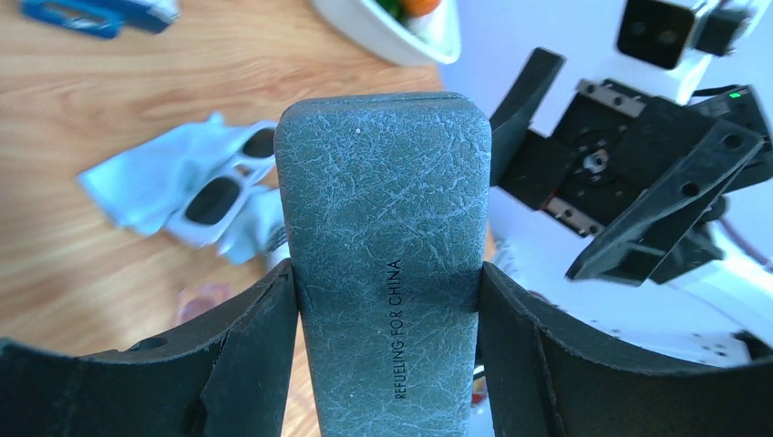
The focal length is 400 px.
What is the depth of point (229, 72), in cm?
35.7
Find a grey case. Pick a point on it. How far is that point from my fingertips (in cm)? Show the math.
Where the fingertips would meet: pixel (389, 268), depth ≈ 14.9 cm
Grey case: pixel (385, 155), depth ≈ 11.5 cm
Ahead = object depth - fingertip depth = 11.5 - 14.9 = -3.4 cm
Right of the fingertips ≈ -0.1 cm
Down from the fingertips ≈ -3.7 cm
Distance = √(ahead² + right² + down²) = √((-3.4)² + (-0.1)² + (-3.7)²) = 5.0 cm
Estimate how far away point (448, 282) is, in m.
0.131
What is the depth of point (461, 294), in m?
0.133
